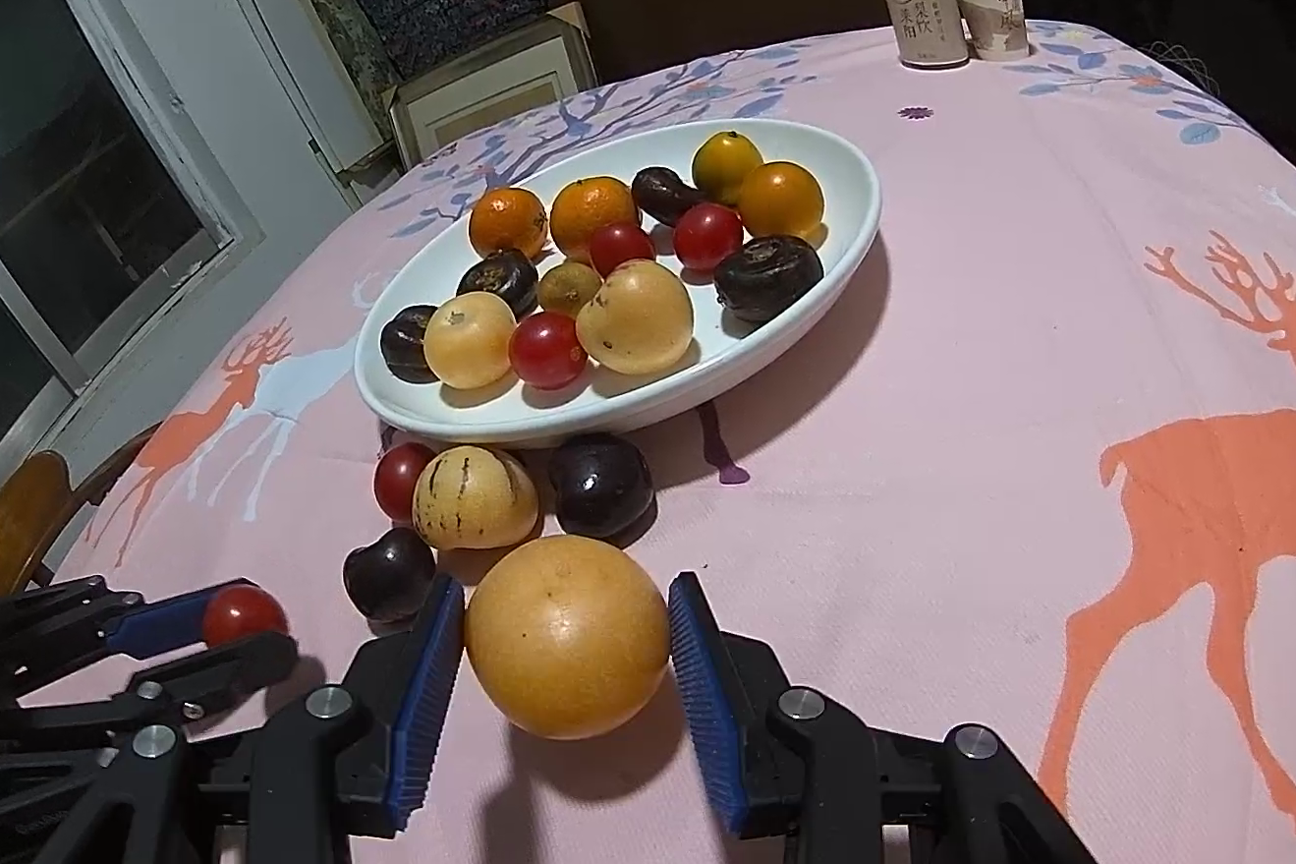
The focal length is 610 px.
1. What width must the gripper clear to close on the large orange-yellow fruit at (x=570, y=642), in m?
Something like 0.041 metres.
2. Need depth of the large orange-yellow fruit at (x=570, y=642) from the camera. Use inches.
Roughly 4.2 inches.
